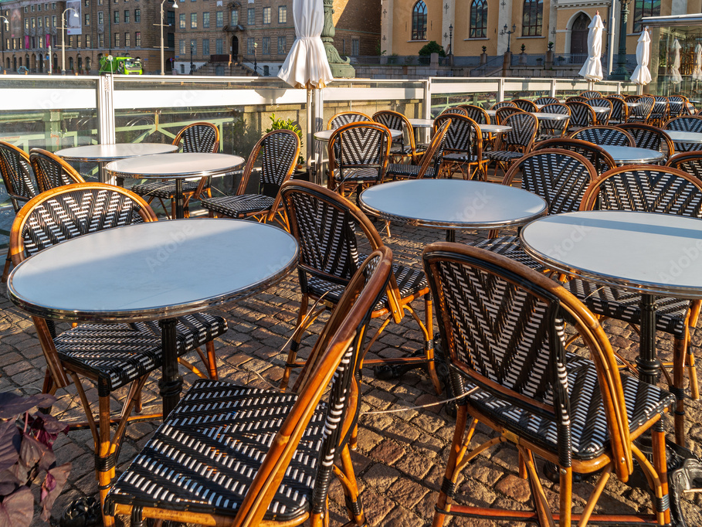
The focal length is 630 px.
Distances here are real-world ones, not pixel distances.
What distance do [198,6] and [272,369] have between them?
57443mm

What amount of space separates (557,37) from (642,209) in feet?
127

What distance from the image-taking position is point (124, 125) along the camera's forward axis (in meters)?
4.85

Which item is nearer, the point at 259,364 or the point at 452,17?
the point at 259,364

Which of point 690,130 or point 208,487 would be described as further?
point 690,130

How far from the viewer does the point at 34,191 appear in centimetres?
392

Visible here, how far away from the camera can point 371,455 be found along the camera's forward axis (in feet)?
7.09

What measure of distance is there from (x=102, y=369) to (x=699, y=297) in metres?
1.59

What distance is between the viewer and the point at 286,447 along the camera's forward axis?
44.6 inches

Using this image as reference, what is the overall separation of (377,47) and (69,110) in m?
47.6

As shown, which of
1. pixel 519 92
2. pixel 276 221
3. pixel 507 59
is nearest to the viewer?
pixel 276 221

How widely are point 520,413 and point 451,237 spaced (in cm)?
138

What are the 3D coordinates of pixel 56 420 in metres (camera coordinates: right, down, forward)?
(-0.55, 0.29, 1.18)

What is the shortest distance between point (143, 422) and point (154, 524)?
34.5 inches

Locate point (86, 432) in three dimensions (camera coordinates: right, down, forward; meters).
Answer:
(-0.96, 0.61, 2.29)

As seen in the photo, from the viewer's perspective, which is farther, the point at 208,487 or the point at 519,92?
the point at 519,92

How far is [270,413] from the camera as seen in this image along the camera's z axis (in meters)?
1.60

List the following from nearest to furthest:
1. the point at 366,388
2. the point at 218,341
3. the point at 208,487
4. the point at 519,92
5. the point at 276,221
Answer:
1. the point at 208,487
2. the point at 366,388
3. the point at 218,341
4. the point at 276,221
5. the point at 519,92

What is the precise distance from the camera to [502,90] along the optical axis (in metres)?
10.1

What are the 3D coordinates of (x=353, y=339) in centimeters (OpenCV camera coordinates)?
(0, 14, 115)

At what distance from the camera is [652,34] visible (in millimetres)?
14216

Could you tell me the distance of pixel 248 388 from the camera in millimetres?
1712

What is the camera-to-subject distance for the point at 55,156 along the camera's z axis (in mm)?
3392
